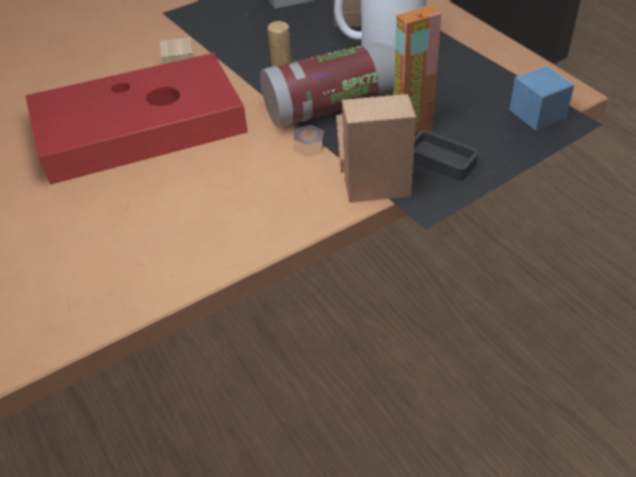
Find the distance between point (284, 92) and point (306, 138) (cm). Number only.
5.8

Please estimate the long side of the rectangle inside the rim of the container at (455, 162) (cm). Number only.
6.5

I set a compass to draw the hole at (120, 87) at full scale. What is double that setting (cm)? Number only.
2.1

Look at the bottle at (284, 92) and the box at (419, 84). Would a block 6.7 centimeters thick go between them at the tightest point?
No.

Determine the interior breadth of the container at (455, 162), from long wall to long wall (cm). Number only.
3.2

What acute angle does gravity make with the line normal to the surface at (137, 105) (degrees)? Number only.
0

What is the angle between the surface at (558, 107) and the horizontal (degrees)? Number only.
90

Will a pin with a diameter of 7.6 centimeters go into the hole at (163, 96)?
No.

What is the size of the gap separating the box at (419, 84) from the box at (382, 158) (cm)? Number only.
5.3

